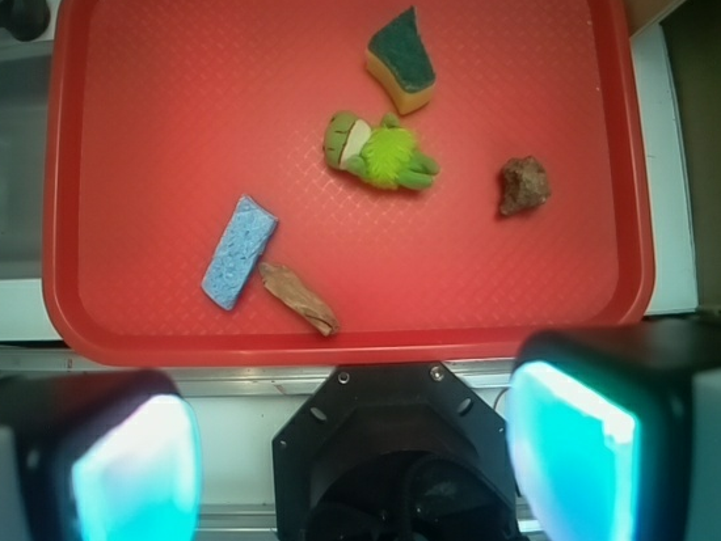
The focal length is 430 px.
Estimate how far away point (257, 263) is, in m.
0.292
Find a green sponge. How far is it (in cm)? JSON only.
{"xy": [404, 60], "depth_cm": 28.3}
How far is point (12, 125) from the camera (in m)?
0.307
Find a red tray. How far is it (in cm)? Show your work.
Pixel: (77, 159)
Edge pixels: (48, 153), (641, 143)
Span in the image = sqrt((641 - 48)^2 + (153 - 143)^2) = 593 px
Actual span: about 41.4 cm
Distance = focal length * actual span / span in the image = 430 * 41.4 / 593 = 30.0 cm
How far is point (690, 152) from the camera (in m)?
0.301
